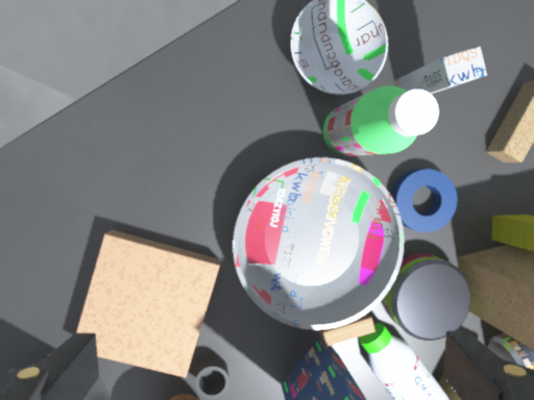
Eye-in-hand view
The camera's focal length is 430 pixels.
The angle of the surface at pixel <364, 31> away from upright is 37 deg.
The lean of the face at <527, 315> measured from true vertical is 0 deg.
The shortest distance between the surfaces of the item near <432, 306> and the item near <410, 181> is 1.0 inches.
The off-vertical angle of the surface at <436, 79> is 0 deg.
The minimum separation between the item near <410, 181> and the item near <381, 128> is 1.9 inches.
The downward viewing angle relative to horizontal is 82 deg.
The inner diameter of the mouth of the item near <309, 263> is 6.2 inches.
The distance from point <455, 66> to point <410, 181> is 5.0 inches.
